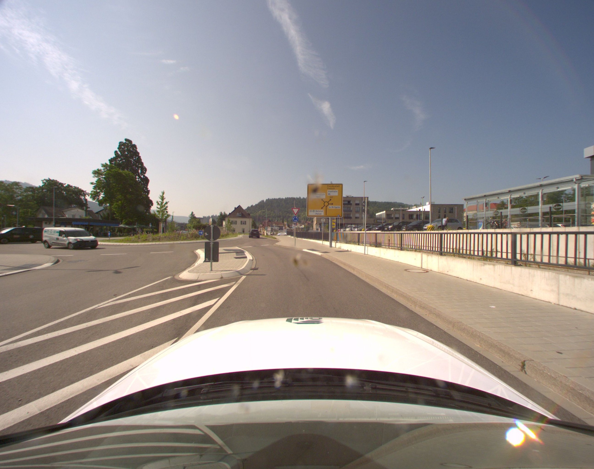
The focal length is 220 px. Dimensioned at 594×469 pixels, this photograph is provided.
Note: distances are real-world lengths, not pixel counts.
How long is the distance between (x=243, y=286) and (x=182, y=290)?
5.15 feet

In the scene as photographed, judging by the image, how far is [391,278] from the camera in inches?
252

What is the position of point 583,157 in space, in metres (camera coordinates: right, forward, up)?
(23.36, 18.40, 6.22)

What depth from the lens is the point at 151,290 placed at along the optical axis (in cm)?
590

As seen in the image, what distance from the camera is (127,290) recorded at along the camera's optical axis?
592 centimetres

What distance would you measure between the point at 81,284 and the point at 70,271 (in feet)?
11.7

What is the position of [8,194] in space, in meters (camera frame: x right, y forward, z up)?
(-101.04, 76.72, 13.08)

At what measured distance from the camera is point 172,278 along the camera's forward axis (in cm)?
755

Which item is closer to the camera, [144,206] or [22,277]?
[22,277]

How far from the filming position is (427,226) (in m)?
21.4

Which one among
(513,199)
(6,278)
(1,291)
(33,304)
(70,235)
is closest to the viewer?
(33,304)

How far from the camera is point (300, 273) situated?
8.17 m

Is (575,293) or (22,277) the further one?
(22,277)

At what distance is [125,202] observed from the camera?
56.3m

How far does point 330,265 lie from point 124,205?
66.1 m

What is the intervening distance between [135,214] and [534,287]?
70169 mm

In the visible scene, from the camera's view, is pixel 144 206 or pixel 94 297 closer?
pixel 94 297

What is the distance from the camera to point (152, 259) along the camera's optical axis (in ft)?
42.1

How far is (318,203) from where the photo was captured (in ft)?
63.9

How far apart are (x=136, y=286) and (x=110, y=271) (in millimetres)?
3892

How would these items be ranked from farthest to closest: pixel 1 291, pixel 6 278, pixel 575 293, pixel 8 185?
pixel 8 185 → pixel 6 278 → pixel 1 291 → pixel 575 293

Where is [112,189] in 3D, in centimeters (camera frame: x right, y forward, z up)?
(-4448, 5252, 1008)

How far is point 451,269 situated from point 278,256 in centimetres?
879
